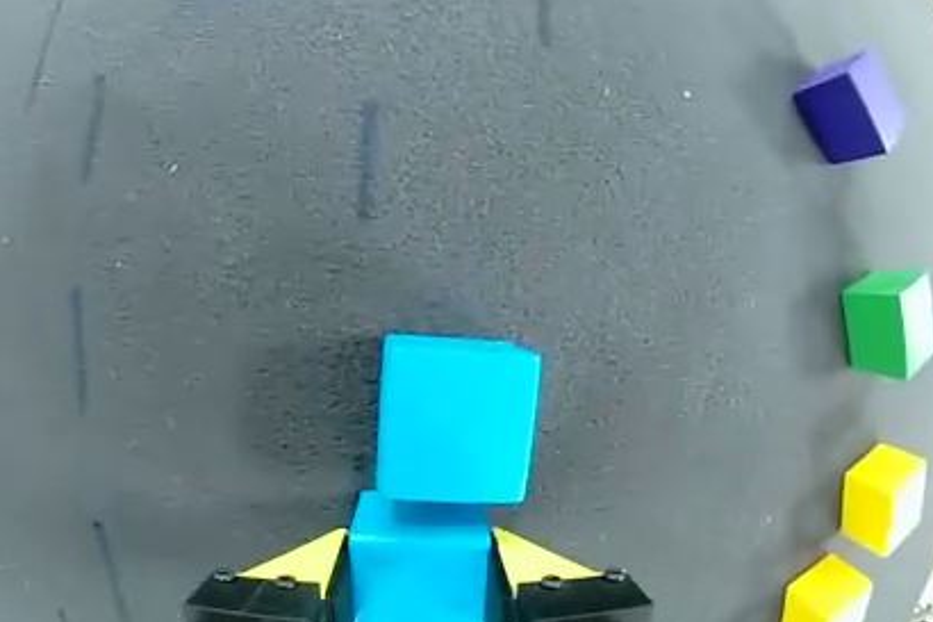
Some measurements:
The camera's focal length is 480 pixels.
Estimate the blue cube at column 458, row 399's real width, not how big it looks in the image. Spell it out.
Answer: Three centimetres.
